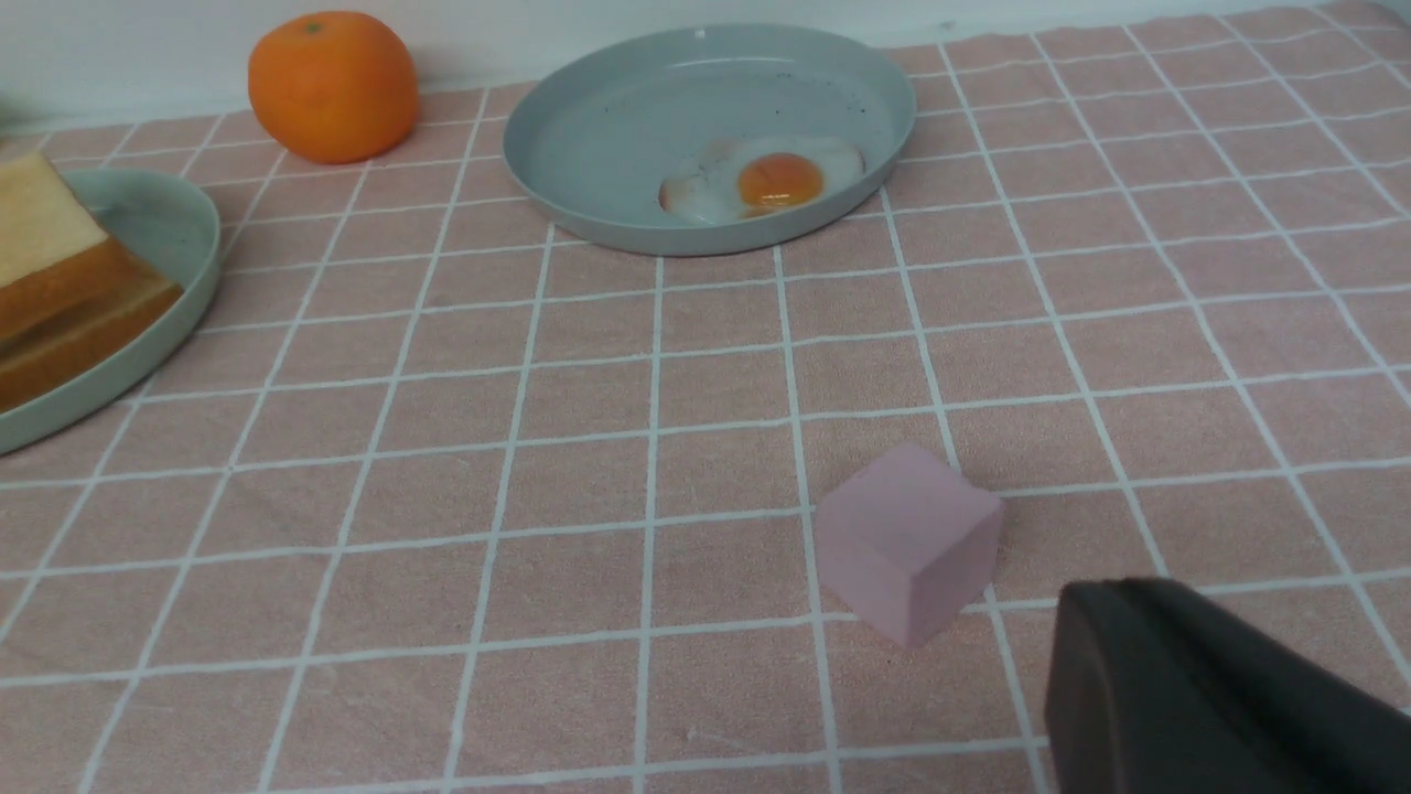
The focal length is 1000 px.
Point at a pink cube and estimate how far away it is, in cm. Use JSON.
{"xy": [904, 522], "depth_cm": 25.0}
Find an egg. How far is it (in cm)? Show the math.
Location: (752, 178)
Endpoints: (660, 190), (863, 161)
Size in the image = sqrt((863 - 660)^2 + (190 - 161)^2) = 205 px
True size: about 9.0 cm
Depth = focal length * true size / size in the image = 1000 * 9.0 / 205 = 43.9 cm
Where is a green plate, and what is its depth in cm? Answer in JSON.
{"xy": [154, 211], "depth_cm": 46.5}
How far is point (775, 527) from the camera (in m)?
0.302
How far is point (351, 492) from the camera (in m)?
0.330
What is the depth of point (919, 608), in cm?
25.1
